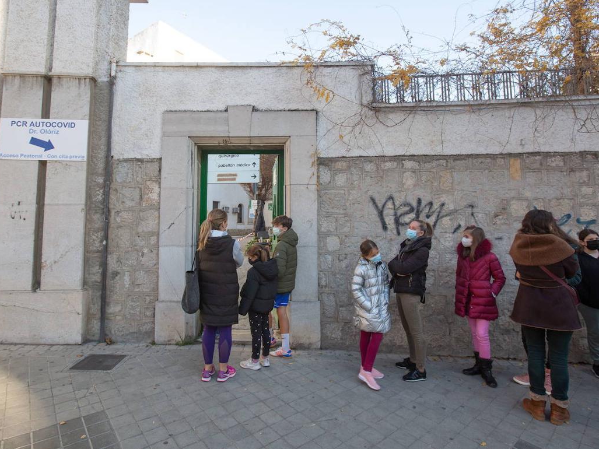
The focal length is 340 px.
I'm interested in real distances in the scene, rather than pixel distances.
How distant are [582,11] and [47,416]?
784cm

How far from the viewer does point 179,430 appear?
8.97 feet

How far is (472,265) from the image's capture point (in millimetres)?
3794

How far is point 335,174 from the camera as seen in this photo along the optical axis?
4805mm

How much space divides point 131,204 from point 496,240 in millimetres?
5110

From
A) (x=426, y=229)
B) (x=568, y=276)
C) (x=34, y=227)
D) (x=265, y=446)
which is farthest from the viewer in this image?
(x=34, y=227)

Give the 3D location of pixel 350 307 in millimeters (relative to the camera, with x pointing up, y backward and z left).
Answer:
(-1139, -4650, -706)

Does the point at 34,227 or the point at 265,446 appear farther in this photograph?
the point at 34,227

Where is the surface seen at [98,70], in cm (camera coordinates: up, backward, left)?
(226, -485, 295)

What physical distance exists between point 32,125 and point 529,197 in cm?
696

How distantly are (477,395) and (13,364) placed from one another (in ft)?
17.0

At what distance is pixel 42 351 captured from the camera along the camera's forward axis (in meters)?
4.21

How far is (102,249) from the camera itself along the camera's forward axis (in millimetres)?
4674

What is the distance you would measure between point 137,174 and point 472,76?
4.96 m

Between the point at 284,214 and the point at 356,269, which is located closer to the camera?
the point at 356,269

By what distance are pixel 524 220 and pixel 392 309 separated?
2086 mm

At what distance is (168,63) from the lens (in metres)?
4.86

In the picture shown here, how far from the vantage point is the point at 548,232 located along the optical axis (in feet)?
9.94

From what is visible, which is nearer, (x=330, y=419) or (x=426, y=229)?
(x=330, y=419)

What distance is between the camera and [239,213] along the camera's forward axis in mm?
28844

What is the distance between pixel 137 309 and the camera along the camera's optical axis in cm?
466

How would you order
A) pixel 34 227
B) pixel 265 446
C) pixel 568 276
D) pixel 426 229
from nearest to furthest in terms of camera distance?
pixel 265 446 → pixel 568 276 → pixel 426 229 → pixel 34 227

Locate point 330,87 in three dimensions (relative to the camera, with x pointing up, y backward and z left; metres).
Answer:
(2.00, -4.89, -0.45)
